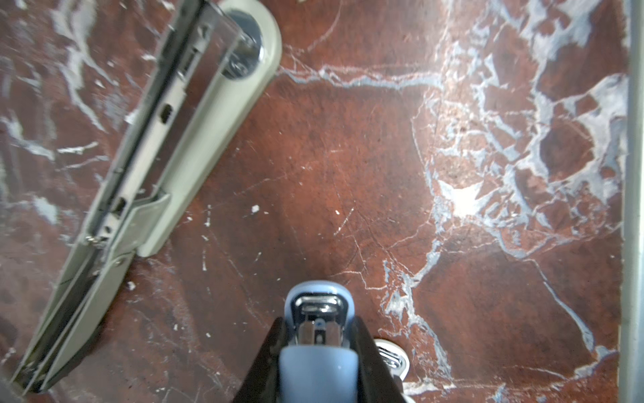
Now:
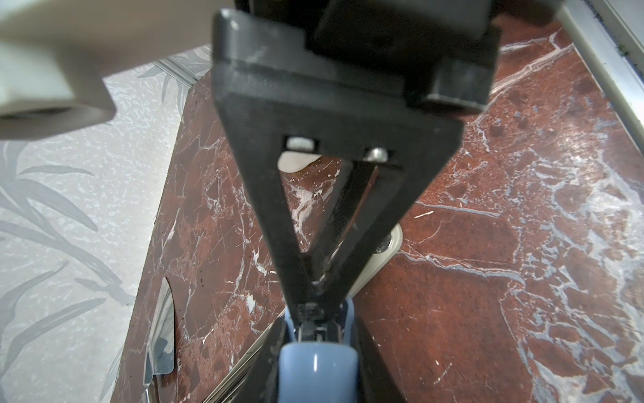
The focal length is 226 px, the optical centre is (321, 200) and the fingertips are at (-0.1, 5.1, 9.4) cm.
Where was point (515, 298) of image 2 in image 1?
[429, 111]
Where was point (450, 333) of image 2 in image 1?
[352, 175]
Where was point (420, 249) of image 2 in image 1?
[311, 61]
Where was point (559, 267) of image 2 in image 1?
[485, 58]
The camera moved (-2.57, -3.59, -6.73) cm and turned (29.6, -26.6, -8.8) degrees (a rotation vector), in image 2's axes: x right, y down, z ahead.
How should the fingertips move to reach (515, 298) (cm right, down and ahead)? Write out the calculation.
Match in image 1: (429, 111)
Lens distortion: small
Without the rotation = (429, 111) rotated by (-29.6, 26.6, 8.8) degrees = (607, 257)
Parallax in x = 607 - 515 = 92 px
Pixels from centre = 607 - 321 = 286 px
Depth = (focal length * move right - pixels from centre * move ahead) / parallax = (226 * (-2.57) - 286 * (-6.73)) / 92 = (-580.82 - (-1924.78)) / 92 = 1343.96 / 92 = 14.6 cm
Right of the camera: about 12.6 cm
Down from the camera: about 5.9 cm
From the fingertips = (right, down, depth) - fingertips = (12.6, 5.9, 14.6) - (-0.1, 5.1, 9.4) = (12.7, 0.8, 5.2) cm
Would closing now pinch that exact spot? no
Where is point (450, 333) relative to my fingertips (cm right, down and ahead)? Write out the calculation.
Match in image 1: (352, 175)
Lens distortion: small
Without the rotation = (352, 175) rotated by (-29.6, 26.6, 8.8) degrees = (482, 325)
Parallax in x = 482 - 450 = 32 px
Pixels from centre = 482 - 321 = 161 px
Depth = (focal length * move right - pixels from centre * move ahead) / parallax = (226 * (-2.57) - 161 * (-6.73)) / 32 = (-580.82 - (-1083.53)) / 32 = 502.71 / 32 = 15.7 cm
Right of the camera: about 9.0 cm
Down from the camera: about 8.7 cm
From the fingertips = (right, down, depth) - fingertips = (9.0, 8.7, 15.7) - (-0.1, 5.1, 9.4) = (9.1, 3.6, 6.3) cm
Would closing now pinch that exact spot? no
